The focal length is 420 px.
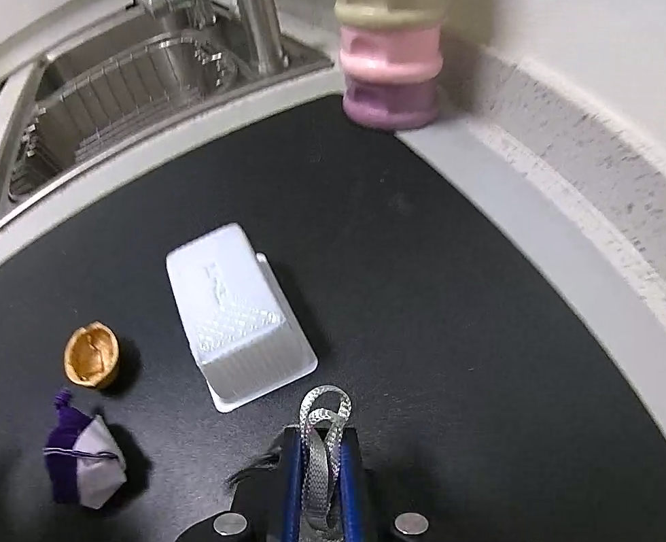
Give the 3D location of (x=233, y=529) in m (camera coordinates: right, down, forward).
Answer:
(-0.020, 0.050, 0.068)

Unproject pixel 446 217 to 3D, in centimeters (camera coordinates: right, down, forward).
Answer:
(6.6, -3.2, 23.9)

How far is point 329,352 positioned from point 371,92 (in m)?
0.19

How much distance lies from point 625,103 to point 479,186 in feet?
0.37

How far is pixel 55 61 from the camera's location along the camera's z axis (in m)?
0.73

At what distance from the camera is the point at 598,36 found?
0.582ft

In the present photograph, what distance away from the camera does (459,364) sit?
18.3 cm

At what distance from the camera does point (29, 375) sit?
0.20m

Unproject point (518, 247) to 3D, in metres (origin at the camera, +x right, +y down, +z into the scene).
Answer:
(0.105, -0.016, 0.221)

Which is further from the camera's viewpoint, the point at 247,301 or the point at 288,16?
the point at 288,16

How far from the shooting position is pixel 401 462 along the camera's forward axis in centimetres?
15.8

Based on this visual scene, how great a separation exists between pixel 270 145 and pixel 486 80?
0.553 ft

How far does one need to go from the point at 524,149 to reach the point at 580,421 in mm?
195

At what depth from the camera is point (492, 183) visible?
0.834 feet

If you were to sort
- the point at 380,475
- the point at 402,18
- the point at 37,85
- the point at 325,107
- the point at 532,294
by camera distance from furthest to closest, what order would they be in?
the point at 37,85, the point at 325,107, the point at 402,18, the point at 532,294, the point at 380,475

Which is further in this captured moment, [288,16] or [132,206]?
[288,16]

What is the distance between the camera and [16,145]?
1.432ft

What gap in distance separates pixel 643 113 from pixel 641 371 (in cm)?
14.2

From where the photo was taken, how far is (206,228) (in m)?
0.26

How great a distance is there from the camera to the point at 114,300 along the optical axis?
229 mm

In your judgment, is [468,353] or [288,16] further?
[288,16]

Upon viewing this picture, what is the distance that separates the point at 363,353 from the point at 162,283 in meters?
0.12

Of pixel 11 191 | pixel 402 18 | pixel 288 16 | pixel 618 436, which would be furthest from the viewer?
pixel 288 16
